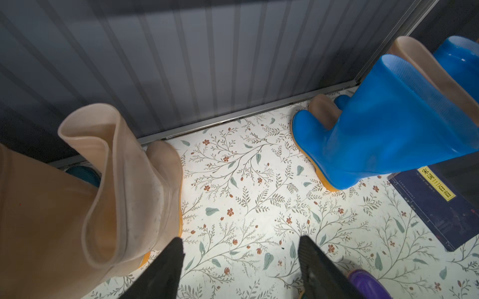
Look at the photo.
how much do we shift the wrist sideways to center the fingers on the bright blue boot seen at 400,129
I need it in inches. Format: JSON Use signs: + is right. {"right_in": 9.7}
